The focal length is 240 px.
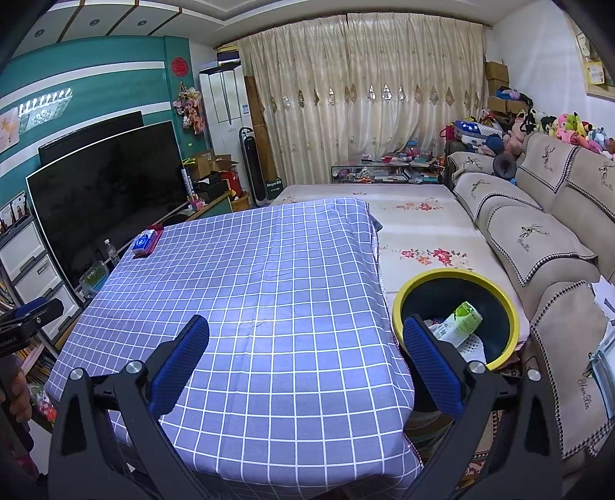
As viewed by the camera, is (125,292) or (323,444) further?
(125,292)

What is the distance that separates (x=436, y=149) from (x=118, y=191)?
3221mm

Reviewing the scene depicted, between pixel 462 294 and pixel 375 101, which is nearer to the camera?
pixel 462 294

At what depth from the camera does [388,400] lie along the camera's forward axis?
0.192m

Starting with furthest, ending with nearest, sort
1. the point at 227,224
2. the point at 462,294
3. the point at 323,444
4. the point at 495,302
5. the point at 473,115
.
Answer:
the point at 473,115 → the point at 227,224 → the point at 462,294 → the point at 495,302 → the point at 323,444

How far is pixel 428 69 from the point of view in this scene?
1790 mm

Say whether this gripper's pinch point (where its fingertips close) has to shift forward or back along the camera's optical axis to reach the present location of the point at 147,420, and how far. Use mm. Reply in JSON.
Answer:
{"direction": "back", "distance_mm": 89}

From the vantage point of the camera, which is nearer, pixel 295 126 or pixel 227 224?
pixel 227 224

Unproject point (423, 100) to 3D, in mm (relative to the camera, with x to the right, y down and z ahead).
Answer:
(1341, -1723, 2046)

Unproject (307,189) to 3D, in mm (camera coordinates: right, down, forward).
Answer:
(13, -686, 2534)

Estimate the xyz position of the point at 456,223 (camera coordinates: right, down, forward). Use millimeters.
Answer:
(1083, -207, 1445)

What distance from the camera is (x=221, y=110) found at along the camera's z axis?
85.59 inches

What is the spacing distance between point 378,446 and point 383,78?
116.95 inches

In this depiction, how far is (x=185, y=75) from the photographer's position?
1847mm

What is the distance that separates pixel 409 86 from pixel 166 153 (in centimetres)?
262.2

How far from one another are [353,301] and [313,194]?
2103mm

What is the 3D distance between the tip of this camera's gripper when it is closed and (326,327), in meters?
0.168

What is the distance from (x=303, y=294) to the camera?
341 mm

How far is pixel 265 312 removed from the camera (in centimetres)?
32.1

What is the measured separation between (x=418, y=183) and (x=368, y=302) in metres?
2.338

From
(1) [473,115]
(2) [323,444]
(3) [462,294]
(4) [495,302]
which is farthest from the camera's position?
(1) [473,115]

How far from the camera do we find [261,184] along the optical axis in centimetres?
255.4

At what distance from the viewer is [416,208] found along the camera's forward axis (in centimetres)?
172.8

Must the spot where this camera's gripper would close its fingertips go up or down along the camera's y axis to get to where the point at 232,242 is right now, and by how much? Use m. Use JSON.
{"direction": "up", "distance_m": 0.057}

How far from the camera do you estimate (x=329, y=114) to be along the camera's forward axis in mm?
2470

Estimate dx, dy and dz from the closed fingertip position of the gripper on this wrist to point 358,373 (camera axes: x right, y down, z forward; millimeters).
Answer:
(55, 93, 96)

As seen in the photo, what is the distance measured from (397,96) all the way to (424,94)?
33.9 cm
